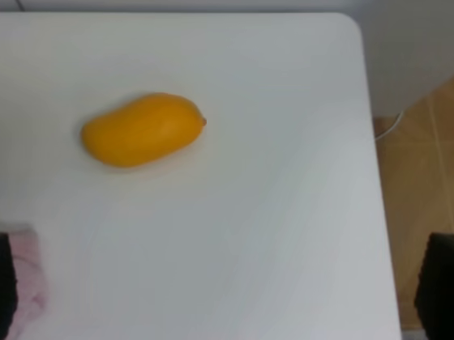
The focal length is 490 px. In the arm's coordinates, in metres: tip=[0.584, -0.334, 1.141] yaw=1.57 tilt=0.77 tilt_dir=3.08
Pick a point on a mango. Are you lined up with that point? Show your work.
Mango: pixel (142, 127)
Spot straight below the gripper: (174, 323)
Gap right in the image ≈ -0.036 m
Gap up in the image ≈ 0.176 m
Image right, in the arm's axes = (cos(yaw), sin(yaw)) = (cos(1.57), sin(1.57)) = (0.001, 1.000)
Image up, in the arm's axes = (-sin(yaw), cos(yaw)) = (-1.000, 0.001)
Move = gap right · image right + gap up · image up = -0.036 · (0.001, 1.000) + 0.176 · (-1.000, 0.001) = (-0.176, -0.036) m
New position = tip + move = (0.584, -0.334) + (-0.176, -0.036) = (0.408, -0.370) m
Length of the move = √((-0.176)² + (-0.036)²) = 0.180 m
Lined up (within 0.02 m)? 0.180 ≥ 0.02, so no
